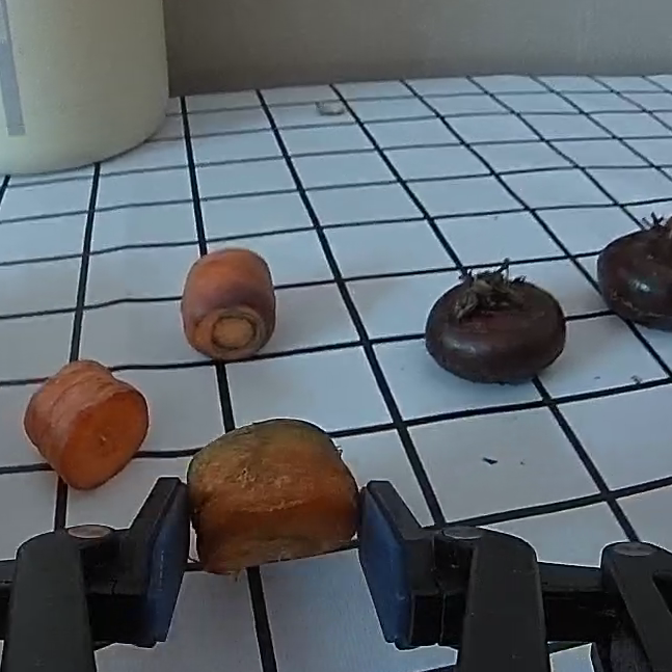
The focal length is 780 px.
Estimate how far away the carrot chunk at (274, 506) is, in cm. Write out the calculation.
Physical size ≈ 2.7 cm
Endpoints: (255, 422), (286, 560)
Apparent size = √((286 − 255)² + (560 − 422)²) = 141 px
Distance from the camera = focal length × physical size / apparent size = 780 × 2.7 / 141 = 14.9 cm
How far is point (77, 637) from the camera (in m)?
0.075
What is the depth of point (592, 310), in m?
0.261
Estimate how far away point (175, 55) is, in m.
0.481
